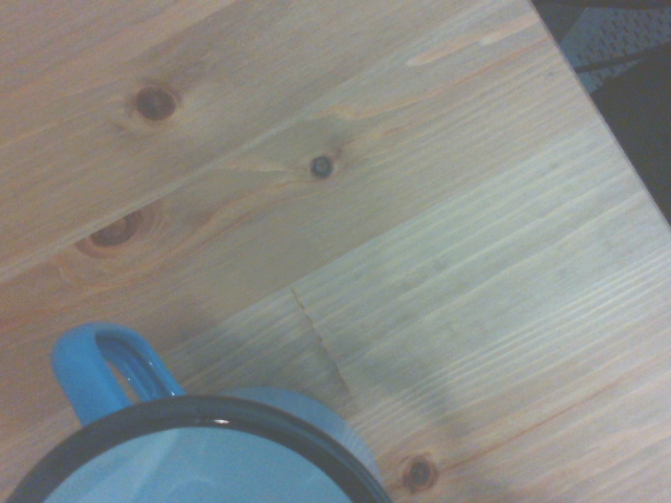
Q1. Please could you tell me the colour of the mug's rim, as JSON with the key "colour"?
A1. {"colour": "black"}

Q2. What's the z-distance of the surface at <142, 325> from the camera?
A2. 0.207 metres.

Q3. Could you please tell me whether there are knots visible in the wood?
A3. Yes, there are several.

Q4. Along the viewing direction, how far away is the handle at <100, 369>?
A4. 0.140 metres.

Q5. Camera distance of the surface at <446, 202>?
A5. 0.207 metres.

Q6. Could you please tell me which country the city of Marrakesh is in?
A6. Morocco

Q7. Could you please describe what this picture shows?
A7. The picture looks down on a light wooden surface with several dark knots, with part of a blue mug with a dark rim at the bottom edge.

